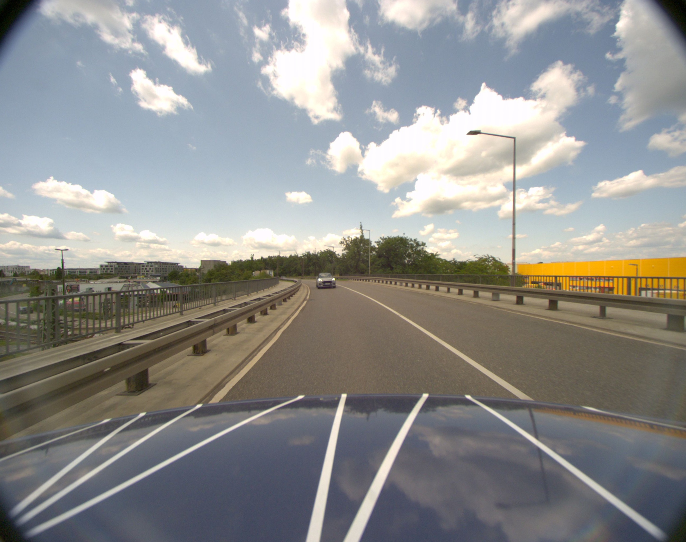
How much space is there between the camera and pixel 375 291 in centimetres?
1929

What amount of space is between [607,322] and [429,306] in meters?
5.32

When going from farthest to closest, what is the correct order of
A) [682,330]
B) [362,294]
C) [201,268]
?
1. [201,268]
2. [362,294]
3. [682,330]

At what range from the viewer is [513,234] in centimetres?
1294

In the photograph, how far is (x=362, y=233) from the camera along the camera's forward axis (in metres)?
48.4

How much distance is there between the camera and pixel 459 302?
11.4 meters

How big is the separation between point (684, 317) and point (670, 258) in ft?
361

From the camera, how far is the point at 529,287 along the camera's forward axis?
11723 millimetres

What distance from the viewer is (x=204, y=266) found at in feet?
110

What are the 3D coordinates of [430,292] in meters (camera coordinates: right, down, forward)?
(5.72, 1.24, 16.05)

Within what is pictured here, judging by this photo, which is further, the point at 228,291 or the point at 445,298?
the point at 445,298

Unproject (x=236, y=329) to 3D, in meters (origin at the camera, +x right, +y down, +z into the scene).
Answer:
(-2.33, 1.21, 5.20)

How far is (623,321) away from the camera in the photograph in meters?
6.35

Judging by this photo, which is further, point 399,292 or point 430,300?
point 399,292

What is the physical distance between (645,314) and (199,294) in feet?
41.3

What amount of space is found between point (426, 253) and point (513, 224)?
2948 centimetres

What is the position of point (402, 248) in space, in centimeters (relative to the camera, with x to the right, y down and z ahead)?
(1148, -494, 4726)

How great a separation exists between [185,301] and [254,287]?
8246 mm

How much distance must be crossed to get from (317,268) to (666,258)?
342 ft

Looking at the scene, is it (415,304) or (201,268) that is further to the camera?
(201,268)

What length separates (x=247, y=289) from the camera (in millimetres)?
14842

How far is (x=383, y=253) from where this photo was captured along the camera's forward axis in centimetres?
4868

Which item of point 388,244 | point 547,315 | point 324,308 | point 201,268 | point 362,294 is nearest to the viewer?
point 547,315
